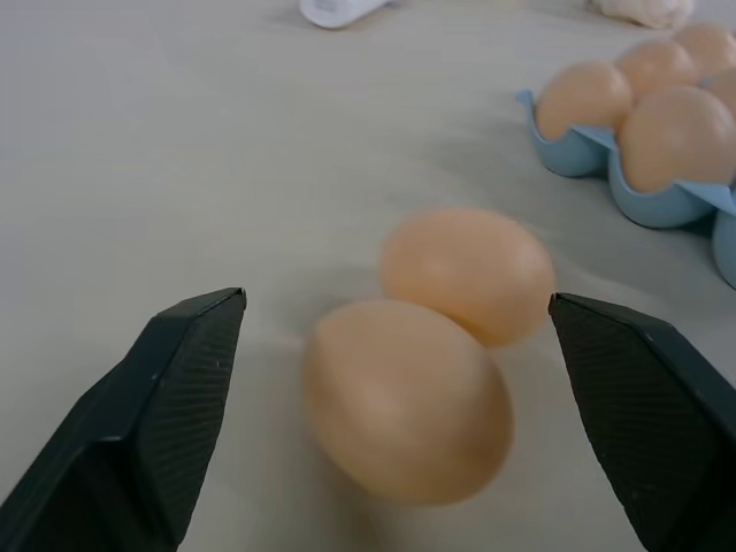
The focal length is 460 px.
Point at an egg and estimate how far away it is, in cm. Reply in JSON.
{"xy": [407, 401], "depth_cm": 8.6}
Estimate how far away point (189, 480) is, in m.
0.070
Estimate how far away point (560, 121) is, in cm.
20.4
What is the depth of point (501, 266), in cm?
11.6
